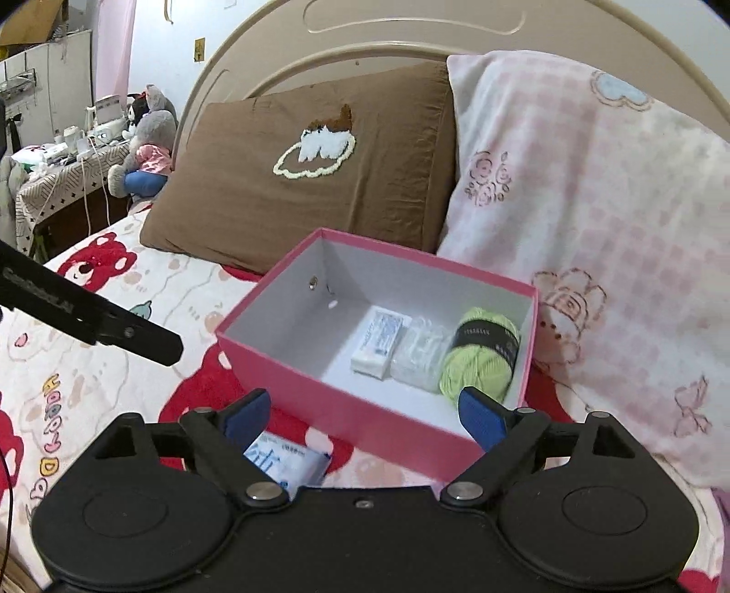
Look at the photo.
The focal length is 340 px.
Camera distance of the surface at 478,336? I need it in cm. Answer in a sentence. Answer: Relative to the camera, the surface at 478,336 sits at a depth of 34.3 centimeters.
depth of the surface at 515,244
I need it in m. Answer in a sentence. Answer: The z-distance from the camera to the surface at 515,244 is 0.362 meters.
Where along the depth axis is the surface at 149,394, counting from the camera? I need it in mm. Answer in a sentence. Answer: From where the picture was taken, the surface at 149,394 is about 373 millimeters away.
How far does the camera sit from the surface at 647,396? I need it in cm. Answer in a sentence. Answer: In this image, the depth of the surface at 647,396 is roughly 27.8 centimeters.
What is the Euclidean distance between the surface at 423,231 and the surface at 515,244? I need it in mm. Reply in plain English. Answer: Straight-line distance, the surface at 423,231 to the surface at 515,244: 129 millimeters.
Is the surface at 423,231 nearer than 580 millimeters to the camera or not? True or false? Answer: True.
